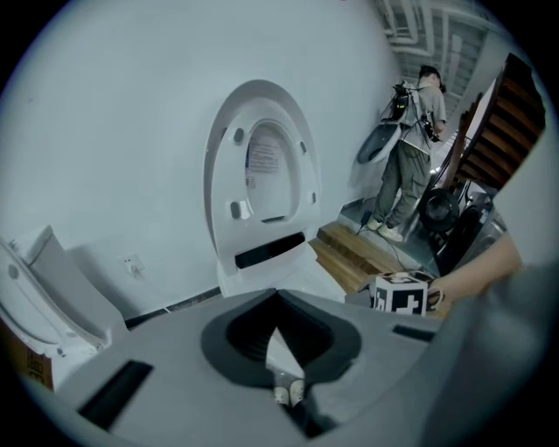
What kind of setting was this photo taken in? It was taken indoors, in a room with white walls and pipes along the ceiling.
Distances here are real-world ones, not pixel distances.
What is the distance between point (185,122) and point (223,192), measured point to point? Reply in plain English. In the real scene, point (185,122) and point (223,192) are separated by 24.2 cm, point to point.
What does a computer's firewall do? Blocks unwanted network traffic
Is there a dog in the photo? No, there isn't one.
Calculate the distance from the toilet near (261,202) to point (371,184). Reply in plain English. Straight-line distance, the toilet near (261,202) to point (371,184): 213.5 cm.
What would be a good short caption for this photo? White toilets along a plain wall
